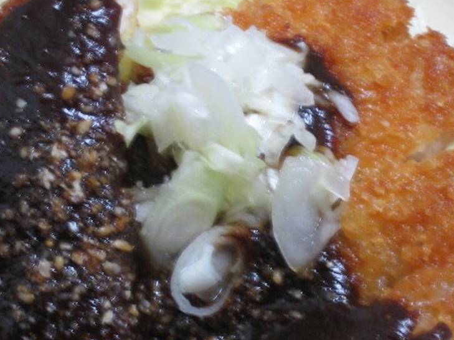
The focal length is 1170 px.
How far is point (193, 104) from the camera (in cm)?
21.7
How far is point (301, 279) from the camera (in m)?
0.208
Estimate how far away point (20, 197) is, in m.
0.206
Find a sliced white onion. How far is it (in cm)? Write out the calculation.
Location: (302, 210)
Edge pixels: (301, 269), (305, 153)
Size in pixels = √((305 − 301)² + (269 − 153)²) = 116 px
True size ≈ 2.1 cm
Depth = focal length × true size / size in pixels = 1170 × 2.1 / 116 = 21.2 cm
